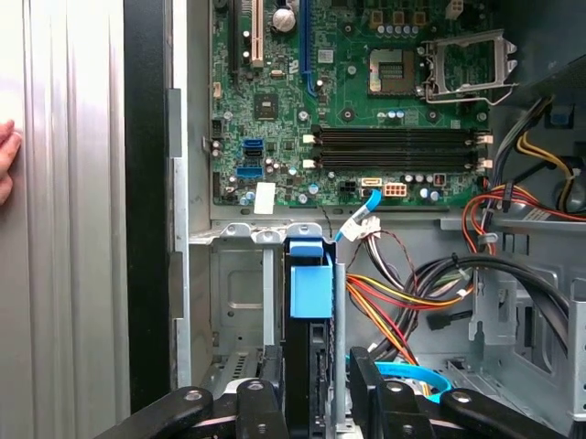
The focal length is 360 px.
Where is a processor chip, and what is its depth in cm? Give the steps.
Location: (391, 78)
Edges: (391, 48), (391, 95)
Span in pixels = 95 - 48 = 47 px
Real span ~ 4.1 cm
Distance = focal length * real span / span in pixels = 360 * 4.1 / 47 = 31.4 cm
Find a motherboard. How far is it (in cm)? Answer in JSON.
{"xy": [344, 100], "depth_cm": 31.5}
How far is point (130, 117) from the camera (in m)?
0.160
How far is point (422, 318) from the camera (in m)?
0.338
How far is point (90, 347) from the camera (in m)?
0.341
